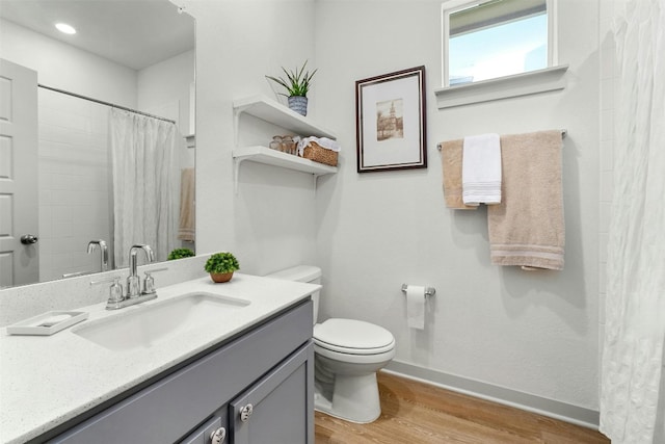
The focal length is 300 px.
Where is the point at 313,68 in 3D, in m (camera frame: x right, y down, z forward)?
(-0.14, -1.16, 2.27)

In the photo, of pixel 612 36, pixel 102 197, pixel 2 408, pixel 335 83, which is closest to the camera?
pixel 2 408

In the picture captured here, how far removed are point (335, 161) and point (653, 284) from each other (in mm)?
1637

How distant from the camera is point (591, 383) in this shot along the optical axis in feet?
5.07

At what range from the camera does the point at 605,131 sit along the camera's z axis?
4.82ft

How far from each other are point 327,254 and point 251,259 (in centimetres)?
70

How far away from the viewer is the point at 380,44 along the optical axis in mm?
2033

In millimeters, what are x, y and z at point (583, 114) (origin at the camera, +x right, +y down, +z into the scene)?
(1270, -542, 1530)

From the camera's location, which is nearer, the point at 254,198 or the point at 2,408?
the point at 2,408

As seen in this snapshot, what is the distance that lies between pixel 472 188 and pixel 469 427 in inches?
48.6

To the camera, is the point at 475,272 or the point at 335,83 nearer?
the point at 475,272

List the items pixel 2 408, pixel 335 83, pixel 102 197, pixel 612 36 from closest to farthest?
pixel 2 408
pixel 102 197
pixel 612 36
pixel 335 83

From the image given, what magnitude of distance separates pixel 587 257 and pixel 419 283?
871 mm

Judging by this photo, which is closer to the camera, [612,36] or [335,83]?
[612,36]

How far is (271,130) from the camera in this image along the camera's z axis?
184 cm

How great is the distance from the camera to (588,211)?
154cm

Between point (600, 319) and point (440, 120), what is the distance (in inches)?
52.9

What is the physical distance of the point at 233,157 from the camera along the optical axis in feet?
5.07

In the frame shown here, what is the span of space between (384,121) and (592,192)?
47.3 inches

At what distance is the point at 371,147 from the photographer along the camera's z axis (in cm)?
206

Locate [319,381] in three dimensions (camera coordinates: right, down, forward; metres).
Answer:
(-0.08, 0.94, 1.79)

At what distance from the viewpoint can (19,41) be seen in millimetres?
869

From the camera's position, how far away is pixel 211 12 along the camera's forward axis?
145 centimetres
